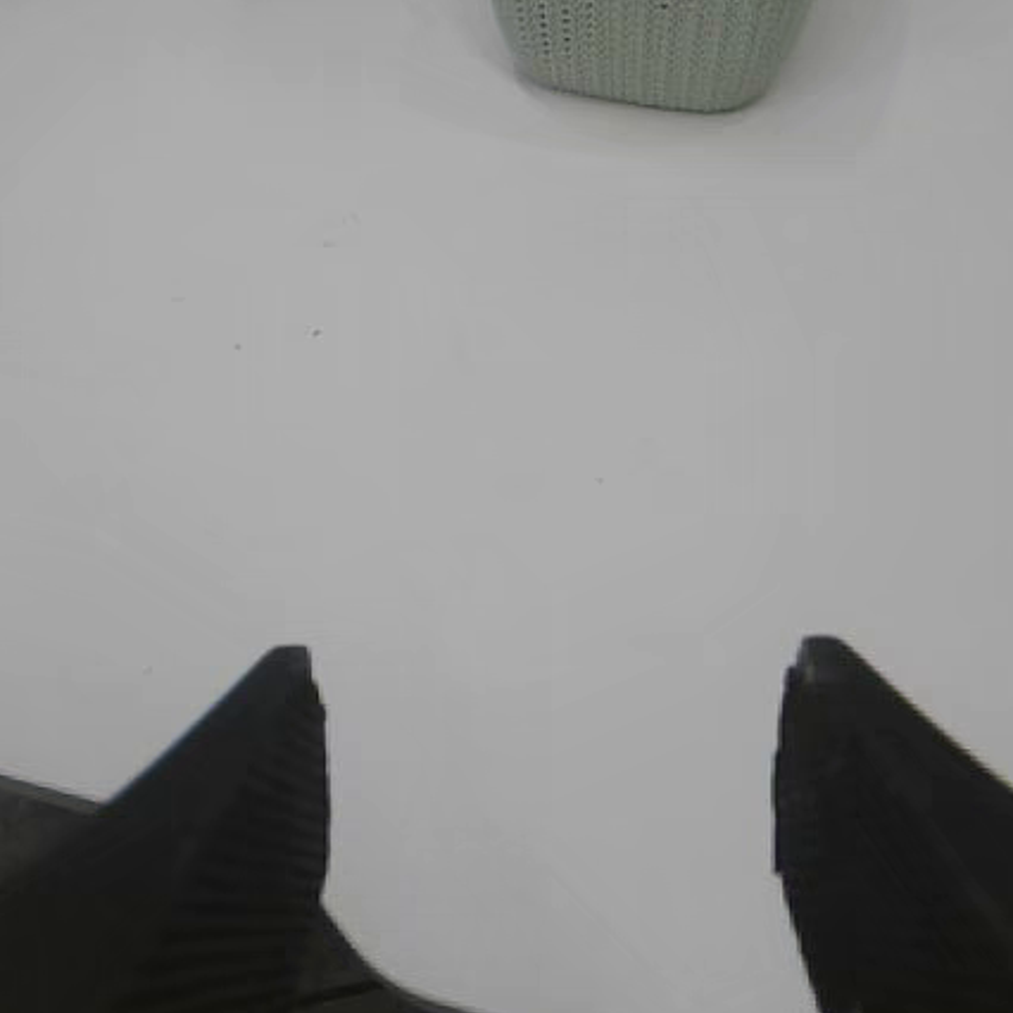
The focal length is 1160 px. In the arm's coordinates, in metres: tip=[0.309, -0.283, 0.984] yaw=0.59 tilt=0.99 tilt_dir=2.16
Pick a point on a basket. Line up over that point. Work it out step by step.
Basket: at (659, 5)
Going straight down, the gripper lands at: (524, 984)
Offset right in the image: about 0.056 m
Offset up in the image: about 0.360 m
Image right, in the arm's axes = (cos(yaw), sin(yaw)) = (cos(0.59), sin(0.59)) = (0.831, 0.556)
Image up, in the arm's axes = (-sin(yaw), cos(yaw)) = (-0.556, 0.831)
Move = offset right * image right + offset up * image up = 0.056 * (0.831, 0.556) + 0.360 * (-0.556, 0.831) = (-0.154, 0.330) m
Goal = tip + move = (0.309, -0.283) + (-0.154, 0.330) = (0.155, 0.047) m
Distance to move = sqrt((-0.154)^2 + 0.330^2) = 0.364 m
Lined up already (within 0.02 m)? 0.364 >= 0.02, so no
